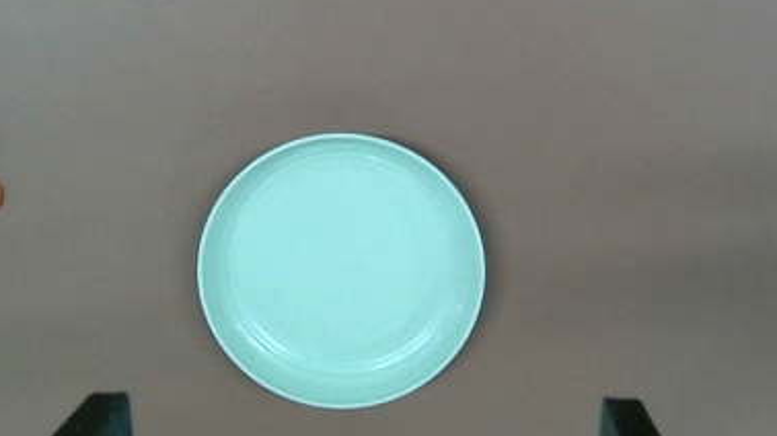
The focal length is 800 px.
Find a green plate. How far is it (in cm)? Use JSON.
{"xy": [342, 270], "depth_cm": 57.1}
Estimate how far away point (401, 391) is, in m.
0.566
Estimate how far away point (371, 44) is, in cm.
55.2
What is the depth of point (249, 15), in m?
0.548
